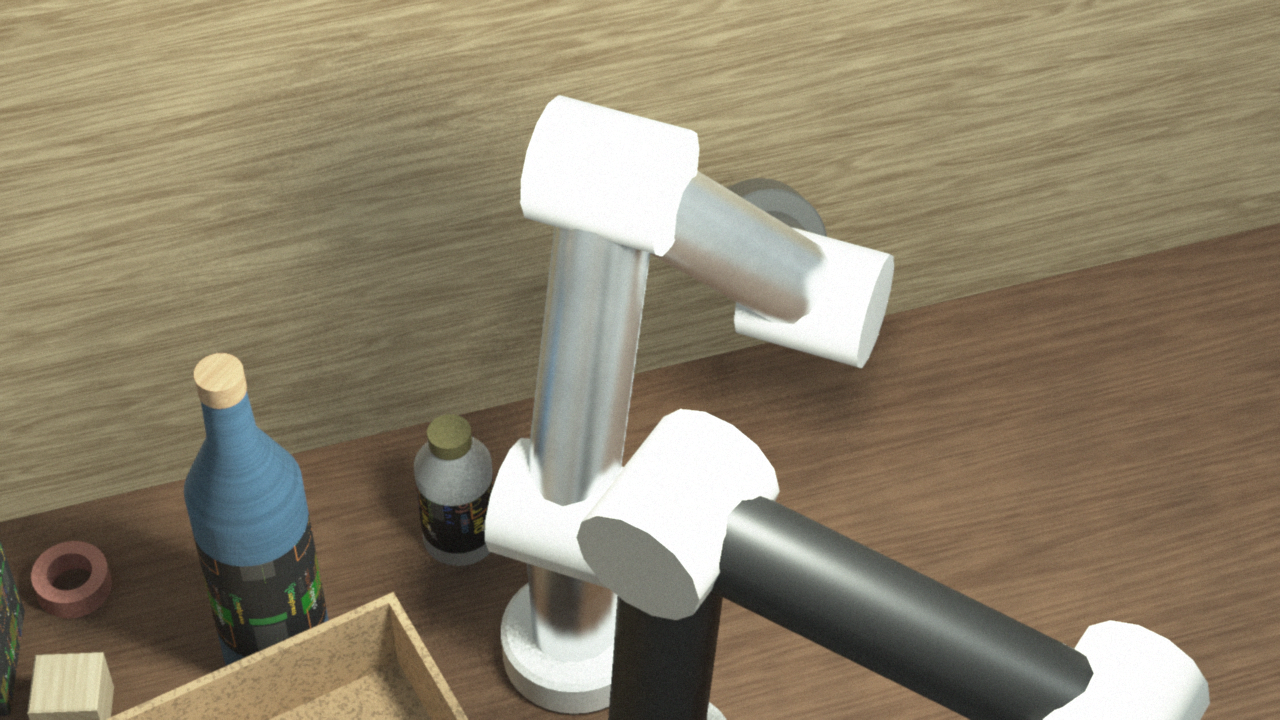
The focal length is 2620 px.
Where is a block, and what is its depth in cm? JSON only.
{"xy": [71, 687], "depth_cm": 175.6}
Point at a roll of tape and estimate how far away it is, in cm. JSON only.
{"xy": [62, 563], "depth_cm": 186.6}
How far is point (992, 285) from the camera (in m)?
2.414
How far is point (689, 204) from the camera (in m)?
1.581
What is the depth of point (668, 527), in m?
1.370
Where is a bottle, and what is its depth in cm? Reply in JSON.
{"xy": [453, 491], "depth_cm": 180.6}
